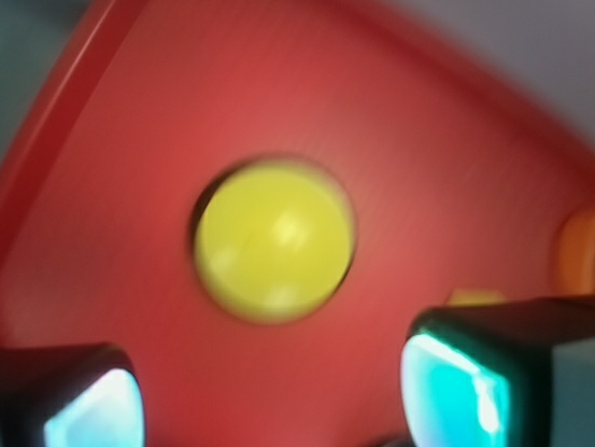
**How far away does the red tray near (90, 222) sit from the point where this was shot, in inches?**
The camera is 7.3 inches from the red tray near (90, 222).

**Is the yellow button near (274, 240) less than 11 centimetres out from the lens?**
No.

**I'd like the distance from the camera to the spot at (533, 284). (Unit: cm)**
Roughly 22.6 centimetres from the viewpoint.

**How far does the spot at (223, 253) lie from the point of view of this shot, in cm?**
16.3 centimetres from the camera.

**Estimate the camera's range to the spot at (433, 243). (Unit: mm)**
Approximately 216 millimetres.

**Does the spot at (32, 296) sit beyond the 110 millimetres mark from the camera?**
Yes.

